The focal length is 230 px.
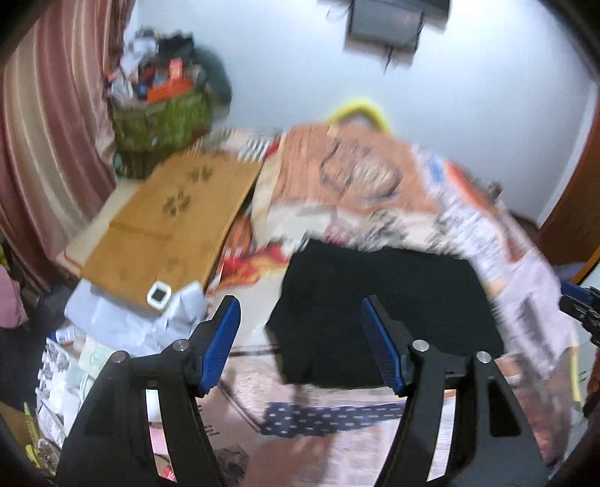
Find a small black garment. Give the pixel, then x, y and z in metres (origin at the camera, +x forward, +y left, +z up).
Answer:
[412,290], at (0.286, -0.153, -0.066)

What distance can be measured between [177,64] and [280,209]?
118.0 cm

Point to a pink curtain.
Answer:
[45,149]

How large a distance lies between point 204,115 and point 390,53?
1.224m

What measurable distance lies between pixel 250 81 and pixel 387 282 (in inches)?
57.81

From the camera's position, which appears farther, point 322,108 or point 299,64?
point 322,108

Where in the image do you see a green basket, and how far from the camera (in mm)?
(161, 123), 995 mm

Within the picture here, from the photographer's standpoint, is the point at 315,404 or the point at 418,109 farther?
the point at 418,109

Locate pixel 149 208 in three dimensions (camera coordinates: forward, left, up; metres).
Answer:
(0.498, 0.387, 0.088)

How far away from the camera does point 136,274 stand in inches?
14.64

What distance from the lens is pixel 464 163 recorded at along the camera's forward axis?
1320mm

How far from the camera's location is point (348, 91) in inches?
46.10

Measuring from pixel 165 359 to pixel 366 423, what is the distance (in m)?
0.218

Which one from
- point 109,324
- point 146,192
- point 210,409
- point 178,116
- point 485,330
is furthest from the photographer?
point 178,116

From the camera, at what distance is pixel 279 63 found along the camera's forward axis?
1.089 m

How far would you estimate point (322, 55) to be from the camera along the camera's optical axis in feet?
3.357

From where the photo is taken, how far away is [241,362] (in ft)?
0.771

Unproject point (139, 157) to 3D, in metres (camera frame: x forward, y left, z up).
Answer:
(1.203, 1.086, 0.568)

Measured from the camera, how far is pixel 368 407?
193 mm

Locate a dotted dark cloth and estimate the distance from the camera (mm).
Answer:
[330,418], 189 mm

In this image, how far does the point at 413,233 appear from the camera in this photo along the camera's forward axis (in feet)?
1.374

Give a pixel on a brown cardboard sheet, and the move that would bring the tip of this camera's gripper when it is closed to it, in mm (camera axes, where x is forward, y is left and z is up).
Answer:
(169,224), offset (338, 300, 75)
